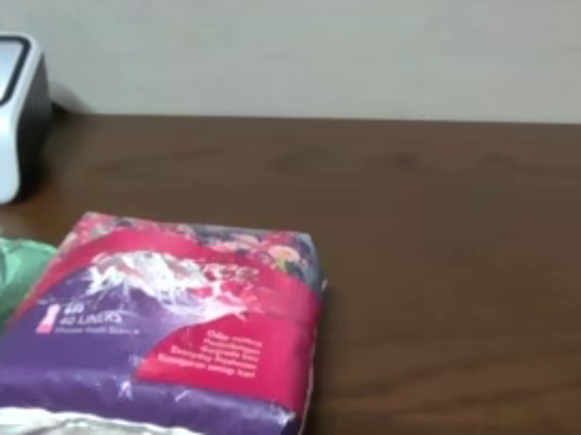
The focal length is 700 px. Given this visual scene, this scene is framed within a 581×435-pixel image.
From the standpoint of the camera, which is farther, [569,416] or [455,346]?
[455,346]

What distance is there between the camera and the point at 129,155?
0.535m

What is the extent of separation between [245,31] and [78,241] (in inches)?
11.73

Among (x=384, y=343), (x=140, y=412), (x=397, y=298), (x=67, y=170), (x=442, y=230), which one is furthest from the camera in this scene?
(x=67, y=170)

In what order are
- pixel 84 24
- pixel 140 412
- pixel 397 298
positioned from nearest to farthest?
pixel 140 412 < pixel 397 298 < pixel 84 24

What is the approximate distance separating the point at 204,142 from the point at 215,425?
1.099ft

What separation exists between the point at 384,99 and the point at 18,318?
1.290ft

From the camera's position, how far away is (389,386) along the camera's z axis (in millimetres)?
333

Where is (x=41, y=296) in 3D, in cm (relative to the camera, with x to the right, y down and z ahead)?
(-10.6, 3.4, 29.1)

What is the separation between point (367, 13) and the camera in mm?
561

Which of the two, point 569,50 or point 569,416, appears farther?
point 569,50

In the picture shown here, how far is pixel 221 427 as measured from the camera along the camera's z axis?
0.254 meters

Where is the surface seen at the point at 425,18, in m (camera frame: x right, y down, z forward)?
(0.107, -0.159, 0.562)

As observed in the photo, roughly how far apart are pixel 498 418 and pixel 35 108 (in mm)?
371

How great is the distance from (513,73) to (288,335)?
39.4 cm

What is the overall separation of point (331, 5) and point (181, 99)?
0.489ft

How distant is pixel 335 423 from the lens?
0.313 metres

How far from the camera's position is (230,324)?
0.276 metres

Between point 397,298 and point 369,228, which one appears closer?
point 397,298

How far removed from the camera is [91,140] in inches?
21.91

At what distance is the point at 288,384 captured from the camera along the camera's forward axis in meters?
0.261

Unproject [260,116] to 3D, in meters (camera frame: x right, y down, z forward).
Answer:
(-0.027, -0.088, 0.605)

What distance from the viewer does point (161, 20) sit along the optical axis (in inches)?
22.18
